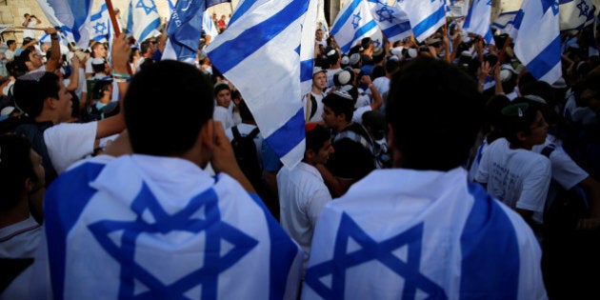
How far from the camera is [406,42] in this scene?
43.3 ft

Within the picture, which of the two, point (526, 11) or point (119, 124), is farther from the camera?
point (526, 11)

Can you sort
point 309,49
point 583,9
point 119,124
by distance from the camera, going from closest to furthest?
point 119,124, point 309,49, point 583,9

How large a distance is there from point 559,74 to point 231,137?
12.8 feet

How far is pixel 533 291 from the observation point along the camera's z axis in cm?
133

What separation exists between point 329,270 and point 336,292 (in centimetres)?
8

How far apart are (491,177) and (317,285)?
7.08ft

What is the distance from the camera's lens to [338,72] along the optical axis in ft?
19.1

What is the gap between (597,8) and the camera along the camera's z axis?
20.9 m

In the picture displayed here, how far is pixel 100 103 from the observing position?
5.44 meters

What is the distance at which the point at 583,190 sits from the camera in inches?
112

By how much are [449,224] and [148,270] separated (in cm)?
97

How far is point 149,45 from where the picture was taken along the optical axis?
912 centimetres

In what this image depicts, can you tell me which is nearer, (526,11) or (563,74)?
(526,11)

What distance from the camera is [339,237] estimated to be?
1396mm

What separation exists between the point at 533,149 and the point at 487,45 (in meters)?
8.23

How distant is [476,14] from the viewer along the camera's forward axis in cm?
795

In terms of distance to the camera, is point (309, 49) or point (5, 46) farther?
point (5, 46)

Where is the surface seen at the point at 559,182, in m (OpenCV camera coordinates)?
(1.87, 0.23, 2.91)

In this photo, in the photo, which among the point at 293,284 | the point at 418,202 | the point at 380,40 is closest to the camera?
the point at 418,202

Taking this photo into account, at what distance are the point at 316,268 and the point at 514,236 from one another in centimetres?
66

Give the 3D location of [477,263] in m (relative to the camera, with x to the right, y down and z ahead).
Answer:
(0.56, 0.36, 1.27)

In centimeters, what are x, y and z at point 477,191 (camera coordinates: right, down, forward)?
(58, 14, 132)
